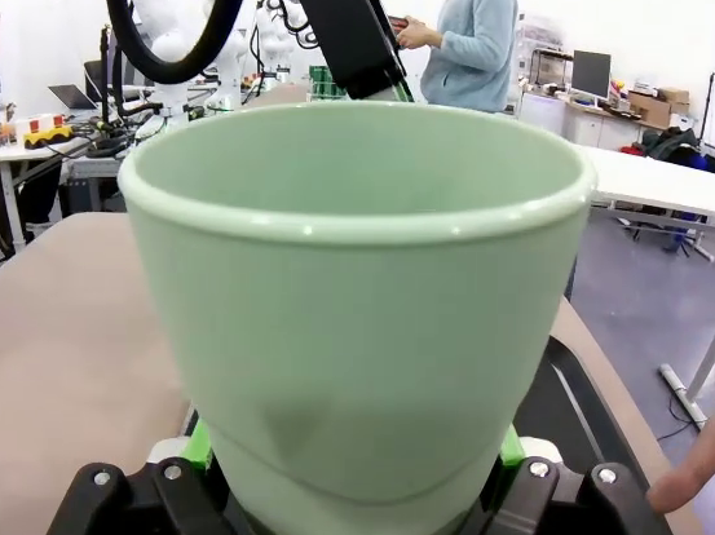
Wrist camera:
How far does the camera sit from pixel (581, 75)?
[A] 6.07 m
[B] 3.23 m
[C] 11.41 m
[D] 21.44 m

[B] 3.23 m

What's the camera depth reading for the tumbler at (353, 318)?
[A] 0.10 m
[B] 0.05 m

[B] 0.05 m

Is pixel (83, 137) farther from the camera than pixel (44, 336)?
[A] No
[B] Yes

[B] Yes

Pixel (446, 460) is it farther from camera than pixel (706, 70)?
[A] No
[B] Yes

[A] No

